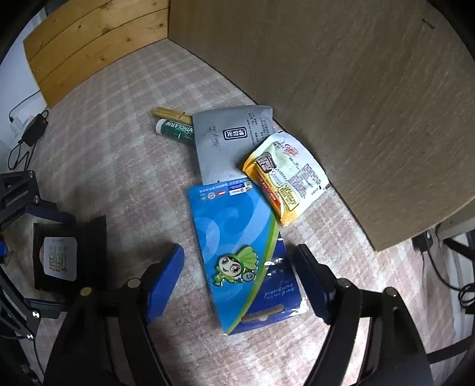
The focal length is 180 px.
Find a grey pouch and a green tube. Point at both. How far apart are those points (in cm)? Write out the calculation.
Grey pouch: at (229, 142), depth: about 13.3 cm
Green tube: at (175, 131), depth: about 14.5 cm
Gap in the image plane: about 5.0 cm
Depth gap = 14.5 - 13.3 = 1.2 cm
Straight-line distance = sqrt(gap in the image plane^2 + depth gap^2) = sqrt(5.0^2 + 1.2^2) = 5.1 cm
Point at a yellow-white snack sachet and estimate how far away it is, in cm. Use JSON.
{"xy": [285, 175], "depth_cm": 12.8}
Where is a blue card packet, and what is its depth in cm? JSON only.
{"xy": [237, 249], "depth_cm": 11.4}
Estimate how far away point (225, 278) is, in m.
0.106
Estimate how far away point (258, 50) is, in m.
0.132
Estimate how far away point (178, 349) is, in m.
0.091
